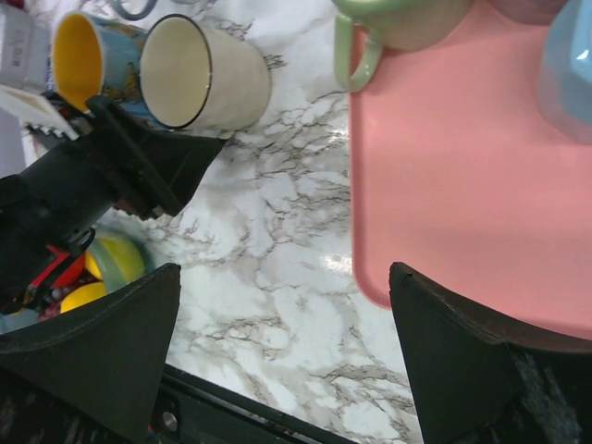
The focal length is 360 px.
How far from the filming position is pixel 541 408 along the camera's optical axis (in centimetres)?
5.8

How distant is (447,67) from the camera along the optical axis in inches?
10.53

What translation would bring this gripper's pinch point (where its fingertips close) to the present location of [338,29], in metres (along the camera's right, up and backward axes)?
(0.031, 0.144, -0.082)

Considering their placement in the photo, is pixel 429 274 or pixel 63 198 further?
pixel 429 274

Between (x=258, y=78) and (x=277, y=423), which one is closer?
(x=258, y=78)

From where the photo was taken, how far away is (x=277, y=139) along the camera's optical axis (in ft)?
1.172

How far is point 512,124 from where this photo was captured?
0.828ft

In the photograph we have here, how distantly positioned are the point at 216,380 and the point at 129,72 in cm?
37.1

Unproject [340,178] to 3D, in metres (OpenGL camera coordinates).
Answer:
(0.038, 0.041, -0.330)

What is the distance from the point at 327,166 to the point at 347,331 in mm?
161

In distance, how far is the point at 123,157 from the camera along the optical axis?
0.254 metres

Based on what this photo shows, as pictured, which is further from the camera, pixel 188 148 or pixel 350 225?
pixel 350 225

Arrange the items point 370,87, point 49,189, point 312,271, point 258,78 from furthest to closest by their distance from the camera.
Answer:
1. point 312,271
2. point 258,78
3. point 370,87
4. point 49,189

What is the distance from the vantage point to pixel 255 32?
1.143ft

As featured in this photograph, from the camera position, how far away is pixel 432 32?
24.9cm

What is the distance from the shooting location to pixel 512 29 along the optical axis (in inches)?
9.57

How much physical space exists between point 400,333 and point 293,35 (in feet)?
0.959

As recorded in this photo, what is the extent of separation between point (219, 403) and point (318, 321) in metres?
0.216

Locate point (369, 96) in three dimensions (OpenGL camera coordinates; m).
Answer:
(0.059, 0.106, -0.301)

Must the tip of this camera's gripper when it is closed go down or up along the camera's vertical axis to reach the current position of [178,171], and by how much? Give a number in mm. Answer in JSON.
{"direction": "up", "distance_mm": 62}

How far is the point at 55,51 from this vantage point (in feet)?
1.084

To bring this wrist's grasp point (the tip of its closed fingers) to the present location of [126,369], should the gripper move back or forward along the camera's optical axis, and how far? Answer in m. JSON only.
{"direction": "back", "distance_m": 0.048}

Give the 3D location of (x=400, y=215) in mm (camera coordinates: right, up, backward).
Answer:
(85, 7, -305)

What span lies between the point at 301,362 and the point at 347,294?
0.103 m

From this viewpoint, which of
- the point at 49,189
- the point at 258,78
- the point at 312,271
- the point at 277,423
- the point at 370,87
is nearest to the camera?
the point at 49,189

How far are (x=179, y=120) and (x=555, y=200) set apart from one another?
29.6 centimetres

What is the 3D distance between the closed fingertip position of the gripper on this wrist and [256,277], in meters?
0.259
